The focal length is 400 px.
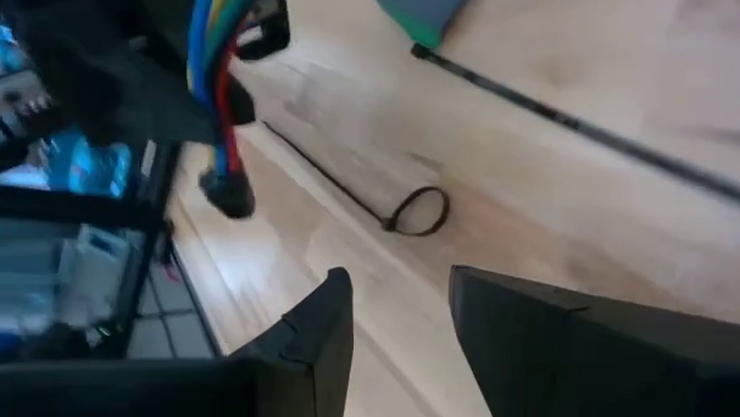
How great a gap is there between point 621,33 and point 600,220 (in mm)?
72

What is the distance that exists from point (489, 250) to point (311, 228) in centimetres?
14.3

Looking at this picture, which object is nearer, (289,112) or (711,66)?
(711,66)

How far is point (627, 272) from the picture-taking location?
5.46 inches

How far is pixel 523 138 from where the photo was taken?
0.17 metres

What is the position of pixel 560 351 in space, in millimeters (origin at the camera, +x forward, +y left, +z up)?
(64, -31, -23)

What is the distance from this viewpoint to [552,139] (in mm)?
165

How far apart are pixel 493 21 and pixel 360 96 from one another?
0.10 metres

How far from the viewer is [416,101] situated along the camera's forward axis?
22.6cm

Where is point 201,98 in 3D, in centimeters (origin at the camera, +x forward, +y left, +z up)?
(14.5, 6.2, 4.1)

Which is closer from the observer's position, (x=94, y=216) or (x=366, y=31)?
(x=366, y=31)

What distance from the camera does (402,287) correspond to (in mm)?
214

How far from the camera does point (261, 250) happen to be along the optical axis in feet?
1.10

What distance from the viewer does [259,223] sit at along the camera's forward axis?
34.6cm

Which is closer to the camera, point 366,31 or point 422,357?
point 422,357

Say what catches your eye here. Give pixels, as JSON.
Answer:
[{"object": "small looped black zip tie", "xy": [413, 211]}]

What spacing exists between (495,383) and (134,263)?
2.074 ft

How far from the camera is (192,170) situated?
1.634ft
